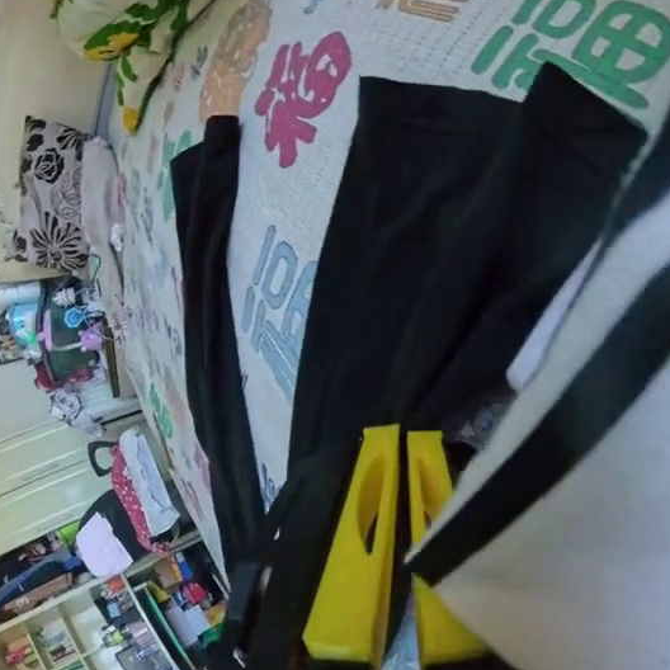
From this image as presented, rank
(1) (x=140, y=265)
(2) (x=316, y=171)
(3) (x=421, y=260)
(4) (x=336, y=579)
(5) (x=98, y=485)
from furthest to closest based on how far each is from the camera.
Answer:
1. (5) (x=98, y=485)
2. (1) (x=140, y=265)
3. (2) (x=316, y=171)
4. (3) (x=421, y=260)
5. (4) (x=336, y=579)

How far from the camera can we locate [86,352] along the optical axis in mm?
1612

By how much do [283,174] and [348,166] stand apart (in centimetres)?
8.9

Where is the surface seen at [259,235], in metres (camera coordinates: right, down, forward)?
(-0.065, -0.086, 0.311)

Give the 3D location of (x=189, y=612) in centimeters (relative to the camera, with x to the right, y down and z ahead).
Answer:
(-109.3, 174.1, 185.0)

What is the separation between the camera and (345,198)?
0.210 metres

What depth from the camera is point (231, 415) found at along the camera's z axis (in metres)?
0.399

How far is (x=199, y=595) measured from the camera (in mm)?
1976

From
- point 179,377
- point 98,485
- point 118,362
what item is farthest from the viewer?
point 98,485

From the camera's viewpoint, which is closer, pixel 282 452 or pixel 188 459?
pixel 282 452

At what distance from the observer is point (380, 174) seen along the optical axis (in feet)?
0.633

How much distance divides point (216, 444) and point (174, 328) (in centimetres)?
21.3

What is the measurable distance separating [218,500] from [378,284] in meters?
0.434

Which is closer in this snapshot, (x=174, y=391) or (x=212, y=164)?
(x=212, y=164)

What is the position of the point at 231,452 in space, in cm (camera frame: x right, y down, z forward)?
(-13.1, 13.6, 42.0)

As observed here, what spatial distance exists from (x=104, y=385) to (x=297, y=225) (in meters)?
1.942

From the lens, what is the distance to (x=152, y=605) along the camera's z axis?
5.439 feet

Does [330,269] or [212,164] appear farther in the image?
[212,164]

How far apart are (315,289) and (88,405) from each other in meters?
1.963

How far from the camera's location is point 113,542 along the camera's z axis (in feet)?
4.664

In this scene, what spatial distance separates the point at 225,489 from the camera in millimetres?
456

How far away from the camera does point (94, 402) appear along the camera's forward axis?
169.6 cm

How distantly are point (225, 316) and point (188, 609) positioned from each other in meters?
2.500
